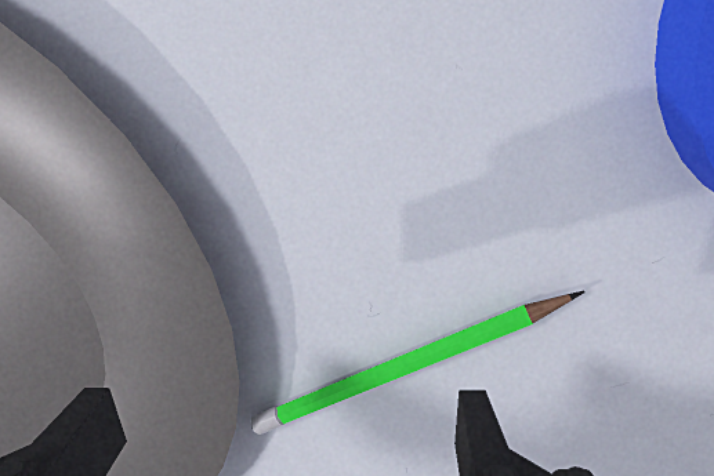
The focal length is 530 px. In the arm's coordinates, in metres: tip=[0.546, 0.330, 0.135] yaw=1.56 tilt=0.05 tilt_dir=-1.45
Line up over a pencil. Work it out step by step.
Pencil: at (409, 362)
Where the gripper would land: (320, 309)
Offset right in the image: about 0.032 m
Offset up in the image: about -0.017 m
Image right, in the arm's axes = (cos(yaw), sin(yaw)) = (cos(1.56), sin(1.56)) = (0.011, 1.000)
Image up, in the arm's axes = (-sin(yaw), cos(yaw)) = (-1.000, 0.011)
Move = offset right * image right + offset up * image up = 0.032 * (0.011, 1.000) + (-0.017) * (-1.000, 0.011) = (0.017, 0.032) m
New position = tip + move = (0.546, 0.330) + (0.017, 0.032) = (0.563, 0.362) m
Length of the move = sqrt(0.017^2 + 0.032^2) = 0.036 m
Already lined up (within 0.02 m)? 0.036 >= 0.02, so no
